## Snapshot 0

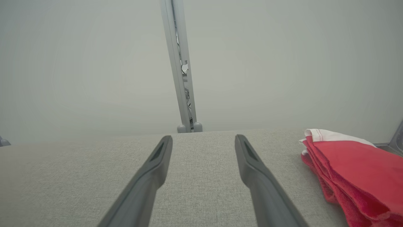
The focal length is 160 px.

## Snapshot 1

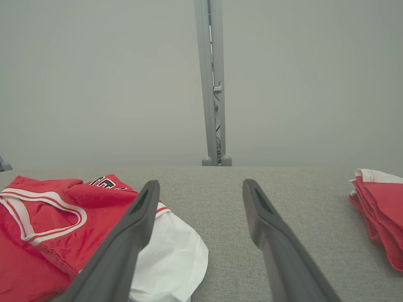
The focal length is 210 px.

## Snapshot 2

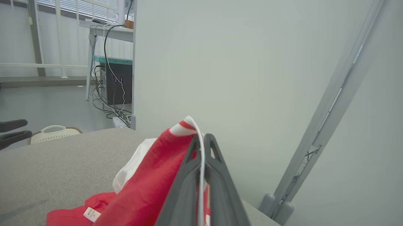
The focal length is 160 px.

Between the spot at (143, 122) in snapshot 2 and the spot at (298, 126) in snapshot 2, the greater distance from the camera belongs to the spot at (143, 122) in snapshot 2.
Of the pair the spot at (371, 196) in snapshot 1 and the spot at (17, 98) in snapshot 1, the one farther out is the spot at (17, 98) in snapshot 1.
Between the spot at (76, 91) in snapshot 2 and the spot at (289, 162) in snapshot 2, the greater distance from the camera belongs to the spot at (76, 91) in snapshot 2.
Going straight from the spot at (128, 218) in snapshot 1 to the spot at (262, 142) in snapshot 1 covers 0.71 m.
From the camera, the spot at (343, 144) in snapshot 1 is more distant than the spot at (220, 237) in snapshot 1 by 0.42 m.
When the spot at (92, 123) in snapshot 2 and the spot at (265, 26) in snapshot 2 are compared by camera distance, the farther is the spot at (92, 123) in snapshot 2.
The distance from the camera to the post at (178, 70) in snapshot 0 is 0.60 m.
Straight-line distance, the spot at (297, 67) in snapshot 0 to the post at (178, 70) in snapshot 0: 0.45 m.
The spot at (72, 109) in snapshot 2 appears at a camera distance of 1.62 m.
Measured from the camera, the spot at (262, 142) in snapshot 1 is 0.75 m away.
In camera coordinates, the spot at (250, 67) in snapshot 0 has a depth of 0.58 m.
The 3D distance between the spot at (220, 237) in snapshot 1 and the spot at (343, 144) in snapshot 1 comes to 0.63 m.
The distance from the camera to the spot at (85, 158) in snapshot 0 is 0.33 m.
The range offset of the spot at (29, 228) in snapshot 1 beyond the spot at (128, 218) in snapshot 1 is 0.18 m.
